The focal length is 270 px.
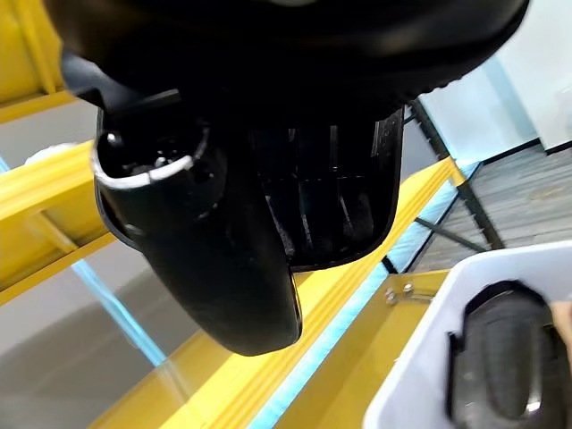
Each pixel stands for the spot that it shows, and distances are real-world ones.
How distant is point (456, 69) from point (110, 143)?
0.213ft

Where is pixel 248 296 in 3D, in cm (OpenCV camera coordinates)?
(-0.9, 1.9, 7.0)

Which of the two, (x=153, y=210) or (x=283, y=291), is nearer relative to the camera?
(x=153, y=210)

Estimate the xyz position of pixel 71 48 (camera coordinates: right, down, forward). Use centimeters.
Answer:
(-3.5, -2.9, 4.5)

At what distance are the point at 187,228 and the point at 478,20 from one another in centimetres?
6.2

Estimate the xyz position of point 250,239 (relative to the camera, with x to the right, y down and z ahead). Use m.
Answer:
(-0.007, 0.004, 0.062)

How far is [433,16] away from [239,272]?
59 millimetres

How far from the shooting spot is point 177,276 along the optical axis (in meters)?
0.06

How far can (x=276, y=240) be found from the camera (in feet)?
0.23

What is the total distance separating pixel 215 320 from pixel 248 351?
0.087 feet

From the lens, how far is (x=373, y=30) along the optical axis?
0.137 feet

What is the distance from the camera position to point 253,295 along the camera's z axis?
0.07 m

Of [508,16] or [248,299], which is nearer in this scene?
[508,16]

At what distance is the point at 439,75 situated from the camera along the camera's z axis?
0.05m

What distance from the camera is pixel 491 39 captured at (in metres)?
0.04

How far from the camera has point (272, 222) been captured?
0.07 metres

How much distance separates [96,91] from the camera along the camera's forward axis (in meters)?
0.05

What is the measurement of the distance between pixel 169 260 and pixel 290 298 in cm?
3.9

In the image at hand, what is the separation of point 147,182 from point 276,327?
0.06 meters

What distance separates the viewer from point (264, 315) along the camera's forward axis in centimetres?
7.6
